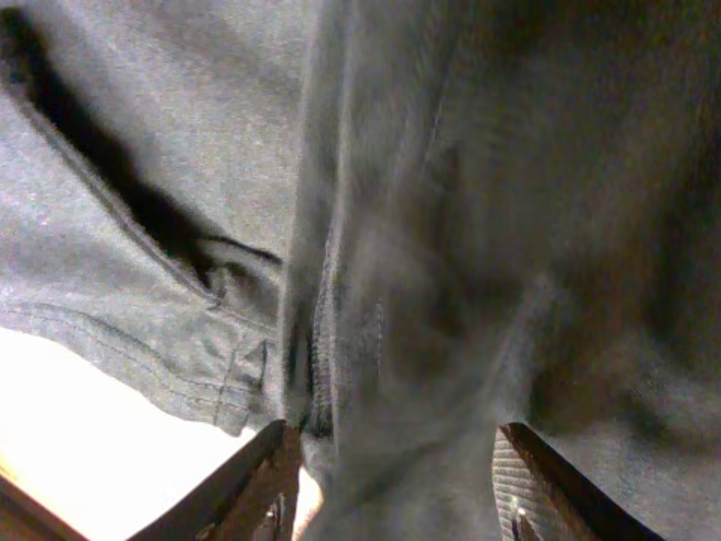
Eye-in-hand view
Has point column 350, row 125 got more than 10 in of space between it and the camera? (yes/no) no
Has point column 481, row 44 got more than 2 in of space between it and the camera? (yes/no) yes
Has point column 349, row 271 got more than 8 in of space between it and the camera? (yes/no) no
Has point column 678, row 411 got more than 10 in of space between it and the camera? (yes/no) no
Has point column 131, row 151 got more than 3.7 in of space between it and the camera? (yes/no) yes
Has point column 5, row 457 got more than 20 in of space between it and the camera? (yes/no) no
